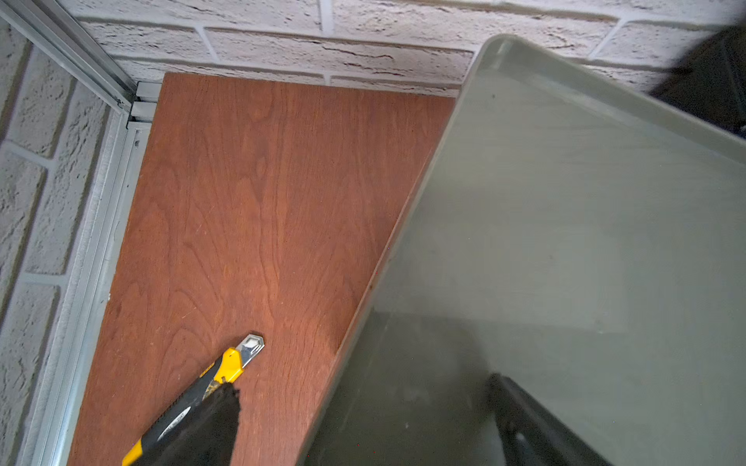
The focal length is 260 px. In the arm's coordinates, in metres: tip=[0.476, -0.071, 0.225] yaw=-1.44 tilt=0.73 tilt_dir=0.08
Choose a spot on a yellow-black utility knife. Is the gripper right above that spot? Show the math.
Yellow-black utility knife: pixel (223, 371)
Going straight down, the gripper lands at: (359, 337)
Gap right in the picture ≈ -0.141 m
Gap up in the picture ≈ -0.029 m
Picture right, in the arm's axes = (cos(yaw), sin(yaw)) = (cos(-1.44), sin(-1.44)) = (0.130, -0.991)
Picture up, in the arm's axes = (-sin(yaw), cos(yaw)) = (0.991, 0.130)
Move = gap right * picture right + gap up * picture up = -0.141 * (0.130, -0.991) + (-0.029) * (0.991, 0.130) = (-0.047, 0.136) m
Target = tip + move = (0.476, -0.071) + (-0.047, 0.136) = (0.429, 0.065) m
Length of the move = sqrt((-0.047)^2 + 0.136^2) = 0.144 m
Lined up (within 0.02 m)? 0.144 >= 0.02, so no
